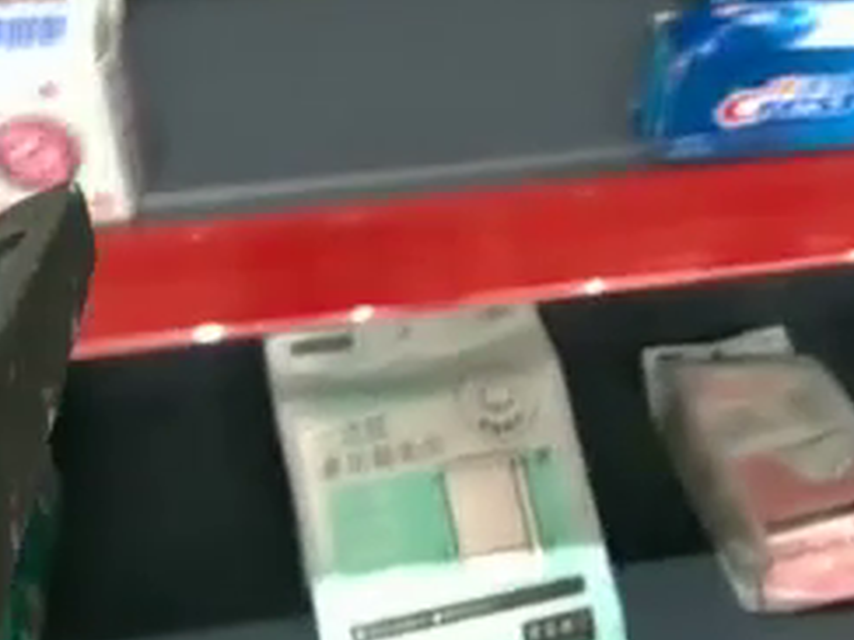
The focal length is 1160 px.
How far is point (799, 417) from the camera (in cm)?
75.1
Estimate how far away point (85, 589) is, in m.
0.700
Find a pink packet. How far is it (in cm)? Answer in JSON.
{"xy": [789, 473], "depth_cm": 72.4}
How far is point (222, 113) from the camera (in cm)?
40.6
